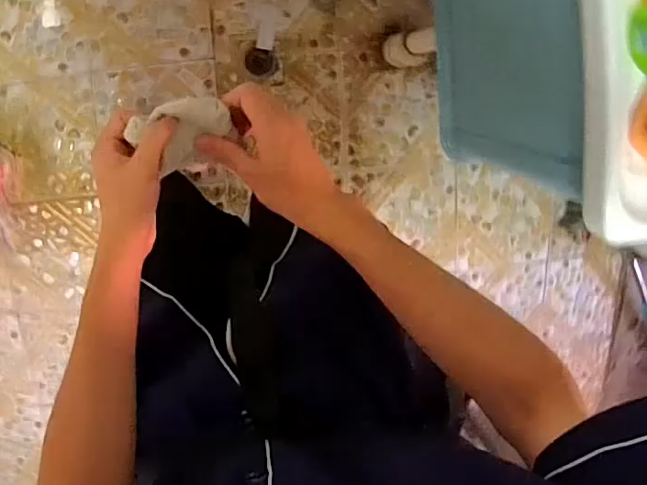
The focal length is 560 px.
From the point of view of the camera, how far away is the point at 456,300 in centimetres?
42.2

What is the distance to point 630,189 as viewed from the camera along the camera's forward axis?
541mm

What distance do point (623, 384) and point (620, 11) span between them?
4.814 feet

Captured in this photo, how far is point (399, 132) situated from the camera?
1.353 meters

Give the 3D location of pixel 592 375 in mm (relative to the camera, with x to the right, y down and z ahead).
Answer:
(869, 427, 1624)

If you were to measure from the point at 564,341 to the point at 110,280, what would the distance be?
1488 mm

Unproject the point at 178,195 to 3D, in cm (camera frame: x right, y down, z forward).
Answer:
(-20.9, -6.8, 79.3)

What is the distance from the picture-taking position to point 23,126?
1.178 metres

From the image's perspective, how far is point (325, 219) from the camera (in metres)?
0.461

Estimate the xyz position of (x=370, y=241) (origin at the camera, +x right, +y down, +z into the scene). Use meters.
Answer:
(0.038, 0.000, 0.453)

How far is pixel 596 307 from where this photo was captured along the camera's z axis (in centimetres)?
153.8

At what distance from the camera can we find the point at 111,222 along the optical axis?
1.409 feet

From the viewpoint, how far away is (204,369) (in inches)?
19.85

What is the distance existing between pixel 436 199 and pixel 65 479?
118.9 centimetres

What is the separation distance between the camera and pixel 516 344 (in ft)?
1.280
